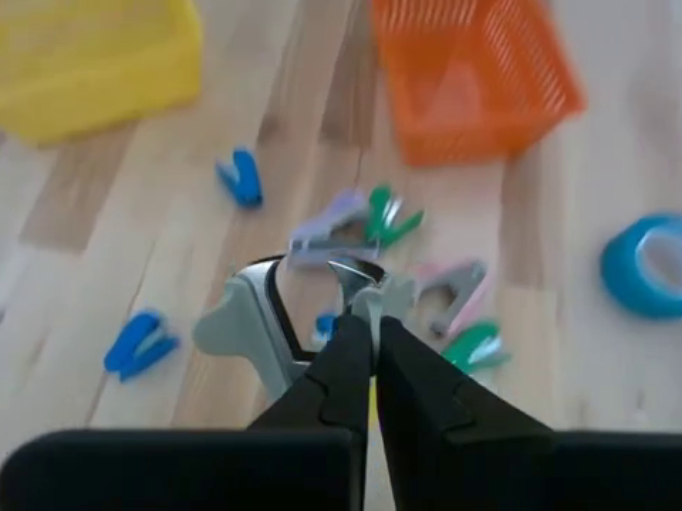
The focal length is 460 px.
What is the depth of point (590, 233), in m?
0.303
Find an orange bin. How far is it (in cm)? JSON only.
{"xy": [486, 91], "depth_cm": 35.0}
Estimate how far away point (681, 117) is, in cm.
34.1
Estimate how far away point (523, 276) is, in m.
0.291
